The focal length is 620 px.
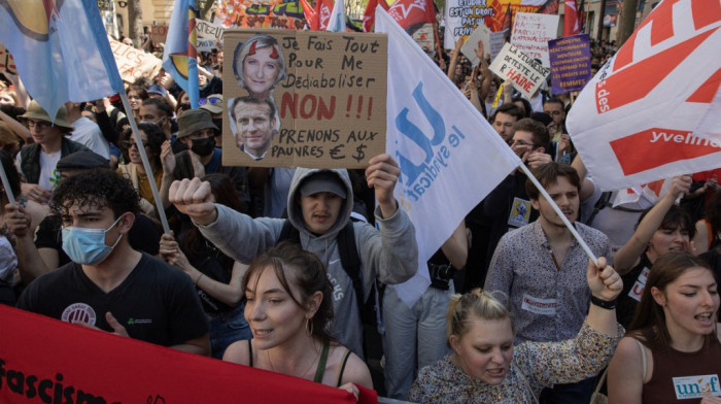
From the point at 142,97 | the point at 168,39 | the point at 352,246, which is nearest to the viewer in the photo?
the point at 352,246

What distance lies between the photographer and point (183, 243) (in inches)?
136

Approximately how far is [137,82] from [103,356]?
7.37 m

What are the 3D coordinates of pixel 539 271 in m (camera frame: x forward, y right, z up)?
(3.13, 0.90, -0.35)

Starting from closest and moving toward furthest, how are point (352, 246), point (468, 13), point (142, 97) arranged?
point (352, 246) < point (142, 97) < point (468, 13)

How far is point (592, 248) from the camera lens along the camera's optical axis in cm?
314

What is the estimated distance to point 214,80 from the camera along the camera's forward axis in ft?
34.2

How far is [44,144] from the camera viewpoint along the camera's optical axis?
4809 millimetres

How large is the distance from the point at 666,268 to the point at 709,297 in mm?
188

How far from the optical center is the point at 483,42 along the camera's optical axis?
8.75 meters

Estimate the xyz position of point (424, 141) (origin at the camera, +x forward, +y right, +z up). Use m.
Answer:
(2.82, 0.29, 0.27)

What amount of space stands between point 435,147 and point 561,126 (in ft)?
16.4

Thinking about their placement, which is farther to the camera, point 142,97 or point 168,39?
point 142,97

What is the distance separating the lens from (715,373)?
2494mm

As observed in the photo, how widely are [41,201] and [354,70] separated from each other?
2.75 metres

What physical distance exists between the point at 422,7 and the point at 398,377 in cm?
645

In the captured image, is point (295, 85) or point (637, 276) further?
point (637, 276)

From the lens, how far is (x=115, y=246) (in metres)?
2.48

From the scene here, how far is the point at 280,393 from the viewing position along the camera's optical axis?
2.07 metres

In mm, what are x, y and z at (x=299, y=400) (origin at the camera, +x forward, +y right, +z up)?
(2051, -201, -651)

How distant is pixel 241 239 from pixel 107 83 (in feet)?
4.16

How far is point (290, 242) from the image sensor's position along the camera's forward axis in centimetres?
270
